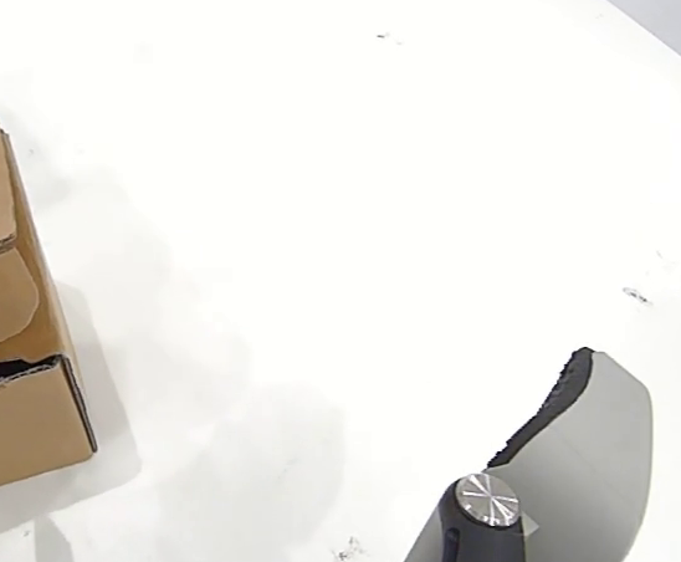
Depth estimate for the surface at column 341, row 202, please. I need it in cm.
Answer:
27.6 cm, roughly.
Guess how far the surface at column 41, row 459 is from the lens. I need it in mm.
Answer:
Maybe 172 mm.
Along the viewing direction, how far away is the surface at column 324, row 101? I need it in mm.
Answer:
307 mm, roughly.
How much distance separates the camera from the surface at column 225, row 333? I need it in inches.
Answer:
It's 9.1 in away.
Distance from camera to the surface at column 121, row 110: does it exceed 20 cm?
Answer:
Yes
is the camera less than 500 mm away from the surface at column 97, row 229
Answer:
Yes
